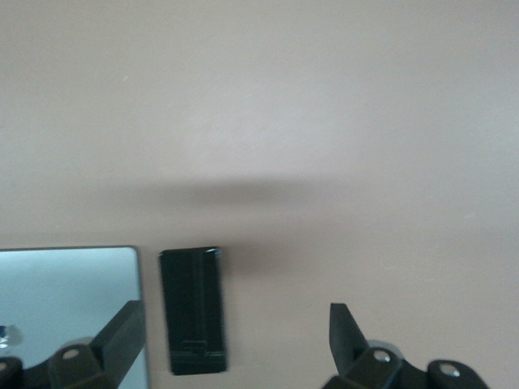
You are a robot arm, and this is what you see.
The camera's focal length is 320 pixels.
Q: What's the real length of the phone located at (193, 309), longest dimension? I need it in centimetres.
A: Roughly 15.8 centimetres at its longest.
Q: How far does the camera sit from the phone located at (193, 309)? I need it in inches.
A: I'd say 15.0 inches.
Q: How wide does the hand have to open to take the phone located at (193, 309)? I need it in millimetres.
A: 69 millimetres or so.
